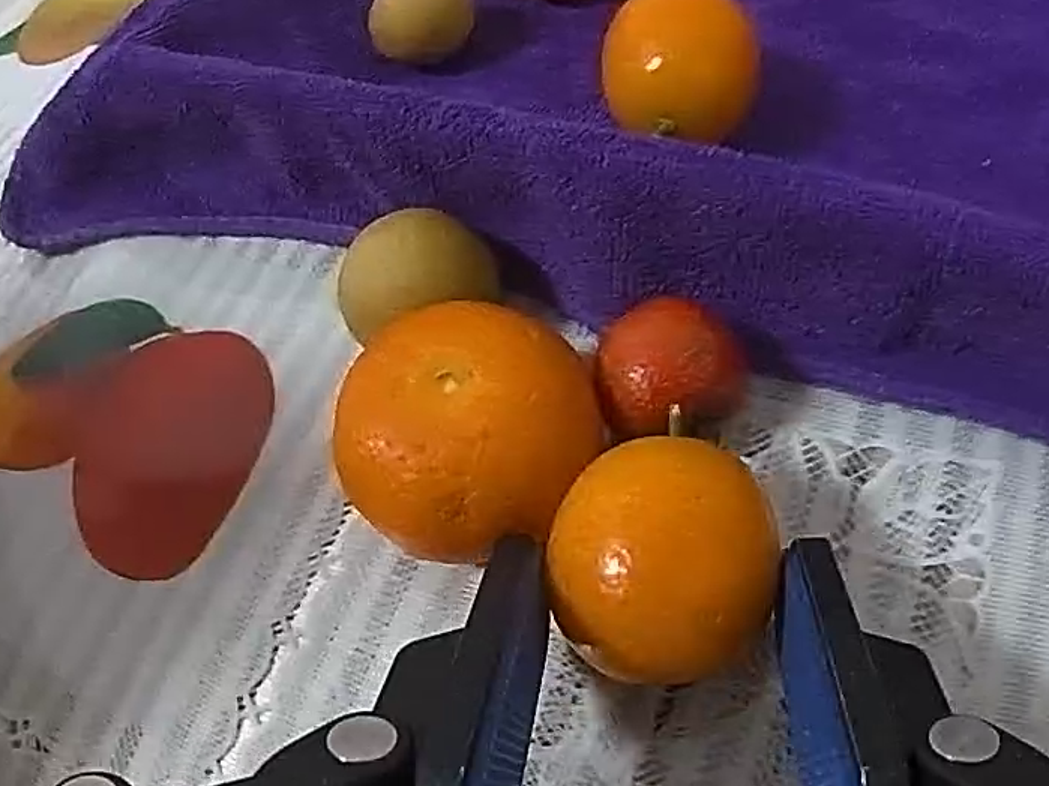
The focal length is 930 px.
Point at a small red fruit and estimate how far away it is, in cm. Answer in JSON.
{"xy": [668, 362], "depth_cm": 13.4}
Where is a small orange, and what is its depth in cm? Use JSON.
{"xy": [659, 537], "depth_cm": 10.7}
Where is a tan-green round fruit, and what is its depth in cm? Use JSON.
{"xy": [416, 273], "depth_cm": 14.4}
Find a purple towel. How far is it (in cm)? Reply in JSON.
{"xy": [1021, 29], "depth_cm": 20.3}
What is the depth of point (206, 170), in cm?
17.5
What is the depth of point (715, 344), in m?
0.136
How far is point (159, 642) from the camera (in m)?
0.131
